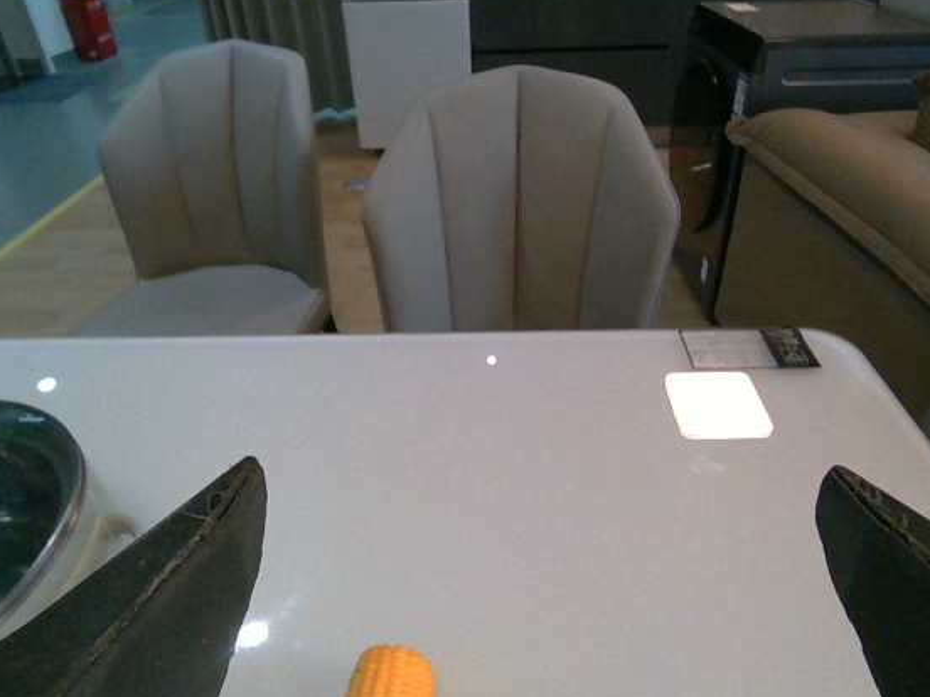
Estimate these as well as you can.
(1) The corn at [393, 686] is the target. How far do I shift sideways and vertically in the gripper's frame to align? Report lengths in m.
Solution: 0.060 m to the left and 0.285 m down
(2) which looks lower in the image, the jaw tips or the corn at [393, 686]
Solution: the corn at [393, 686]
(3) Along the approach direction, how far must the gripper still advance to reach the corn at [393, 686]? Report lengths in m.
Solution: approx. 0.148 m
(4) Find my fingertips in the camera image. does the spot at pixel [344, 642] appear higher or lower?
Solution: lower
